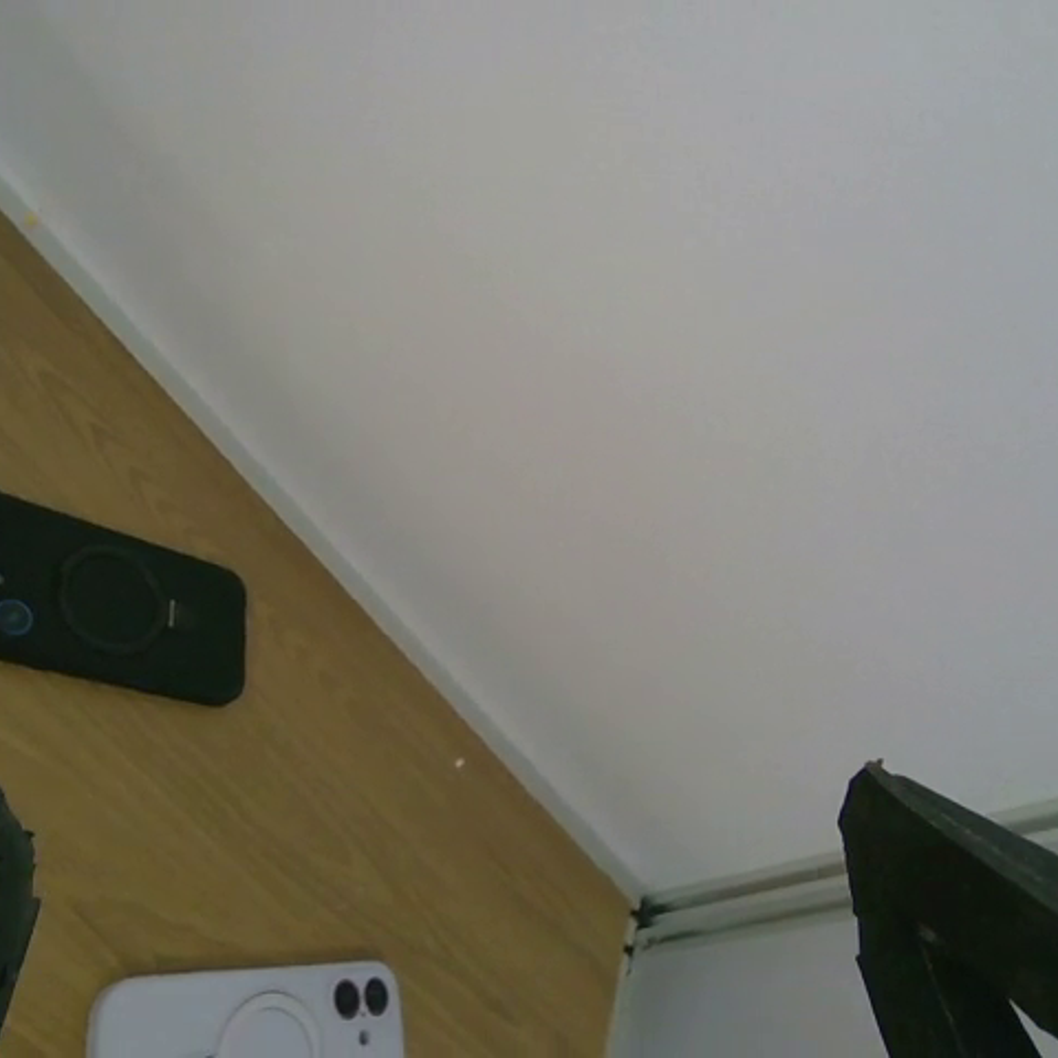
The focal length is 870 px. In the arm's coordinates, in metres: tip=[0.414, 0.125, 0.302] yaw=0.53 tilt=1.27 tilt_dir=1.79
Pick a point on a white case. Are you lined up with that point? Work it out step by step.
White case: pixel (276, 1012)
Spot straight below the gripper: left of the image
Offset right in the image: about 0.176 m
Offset up in the image: about 0.038 m
Image right, in the arm's axes = (cos(yaw), sin(yaw)) = (cos(0.53), sin(0.53)) = (0.863, 0.506)
Image up, in the arm's axes = (-sin(yaw), cos(yaw)) = (-0.506, 0.863)
Move = offset right * image right + offset up * image up = 0.176 * (0.863, 0.506) + 0.038 * (-0.506, 0.863) = (0.133, 0.122) m
New position = tip + move = (0.414, 0.125) + (0.133, 0.122) = (0.547, 0.247) m
Distance to move = sqrt(0.133^2 + 0.122^2) = 0.180 m
Lined up (within 0.02 m)? 0.180 >= 0.02, so no
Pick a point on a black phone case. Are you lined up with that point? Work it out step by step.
Black phone case: pixel (137, 616)
Spot straight below the gripper: left of the image
Offset right in the image: about 0.072 m
Offset up in the image: about 0.192 m
Image right, in the arm's axes = (cos(yaw), sin(yaw)) = (cos(0.53), sin(0.53)) = (0.863, 0.506)
Image up, in the arm's axes = (-sin(yaw), cos(yaw)) = (-0.506, 0.863)
Move = offset right * image right + offset up * image up = 0.072 * (0.863, 0.506) + 0.192 * (-0.506, 0.863) = (-0.035, 0.202) m
New position = tip + move = (0.414, 0.125) + (-0.035, 0.202) = (0.379, 0.327) m
Distance to move = sqrt((-0.035)^2 + 0.202^2) = 0.205 m
Lined up (within 0.02 m)? 0.205 >= 0.02, so no
